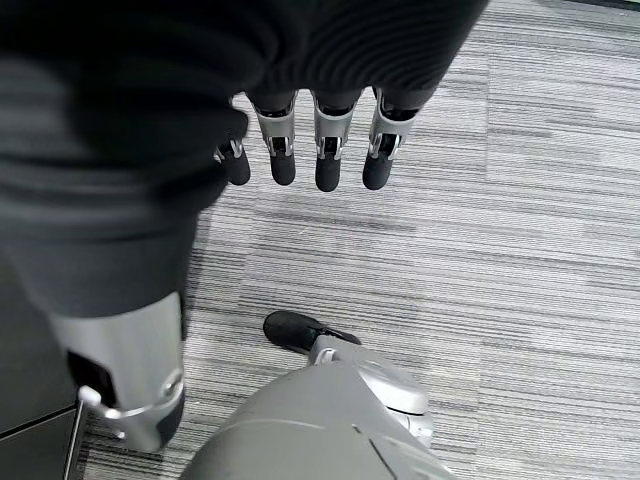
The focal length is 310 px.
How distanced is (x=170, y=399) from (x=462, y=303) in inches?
23.45

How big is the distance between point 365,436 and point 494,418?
1.776ft

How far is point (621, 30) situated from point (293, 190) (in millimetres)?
816

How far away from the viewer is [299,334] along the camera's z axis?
555mm

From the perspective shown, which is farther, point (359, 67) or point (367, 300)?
point (367, 300)

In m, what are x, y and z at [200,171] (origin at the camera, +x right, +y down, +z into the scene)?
(-0.019, -0.015, 0.058)

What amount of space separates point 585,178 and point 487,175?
7.30 inches

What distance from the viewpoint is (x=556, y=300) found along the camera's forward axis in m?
0.572

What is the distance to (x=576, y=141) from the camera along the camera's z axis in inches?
25.13

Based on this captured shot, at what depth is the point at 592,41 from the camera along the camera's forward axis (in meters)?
0.681

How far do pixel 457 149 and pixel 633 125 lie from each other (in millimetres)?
363

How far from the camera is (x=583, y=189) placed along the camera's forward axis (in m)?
0.616

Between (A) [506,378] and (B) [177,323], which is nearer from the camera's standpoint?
(B) [177,323]

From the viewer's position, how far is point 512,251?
597 millimetres

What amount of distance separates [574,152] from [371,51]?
2.585 feet

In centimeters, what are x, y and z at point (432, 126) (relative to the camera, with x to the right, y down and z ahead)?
(26.8, -26.9, 66.4)

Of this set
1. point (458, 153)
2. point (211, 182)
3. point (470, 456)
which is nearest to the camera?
point (211, 182)

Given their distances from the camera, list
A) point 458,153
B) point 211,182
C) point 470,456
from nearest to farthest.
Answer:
point 211,182, point 470,456, point 458,153

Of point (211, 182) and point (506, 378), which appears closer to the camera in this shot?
point (211, 182)

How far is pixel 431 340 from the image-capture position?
1.878ft

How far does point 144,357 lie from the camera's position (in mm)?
70

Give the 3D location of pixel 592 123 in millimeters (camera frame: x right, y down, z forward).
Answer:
(589, -268, 643)

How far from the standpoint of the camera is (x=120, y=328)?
0.202 feet
